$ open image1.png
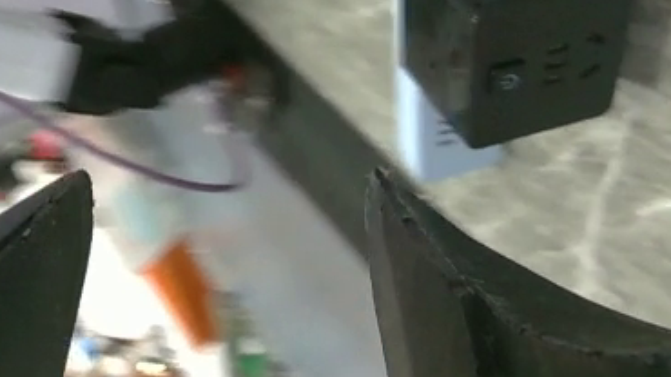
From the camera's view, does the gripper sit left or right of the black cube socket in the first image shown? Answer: left
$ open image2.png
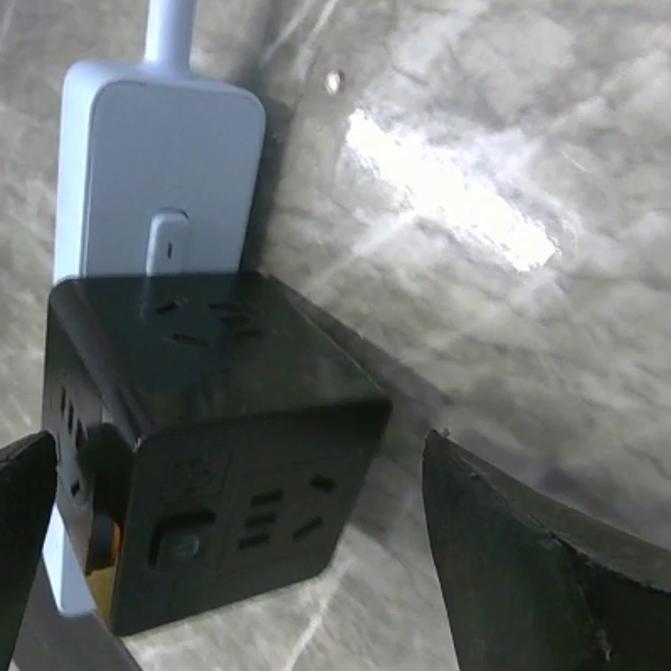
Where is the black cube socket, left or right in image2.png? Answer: left
